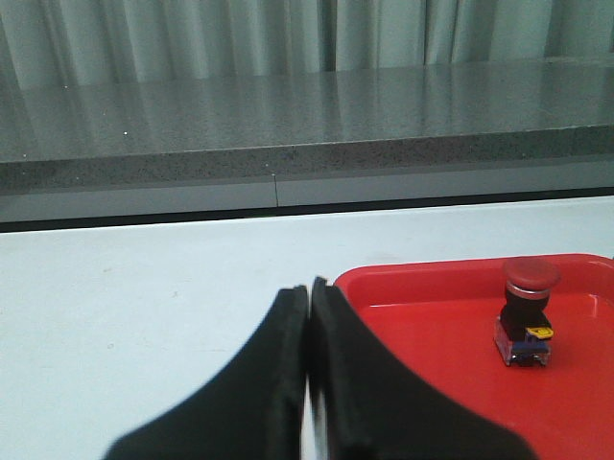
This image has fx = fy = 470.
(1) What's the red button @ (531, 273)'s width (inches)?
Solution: 1.4 in
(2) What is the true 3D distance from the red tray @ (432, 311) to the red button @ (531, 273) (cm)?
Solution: 10.6 cm
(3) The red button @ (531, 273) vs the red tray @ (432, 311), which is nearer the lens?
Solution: the red button
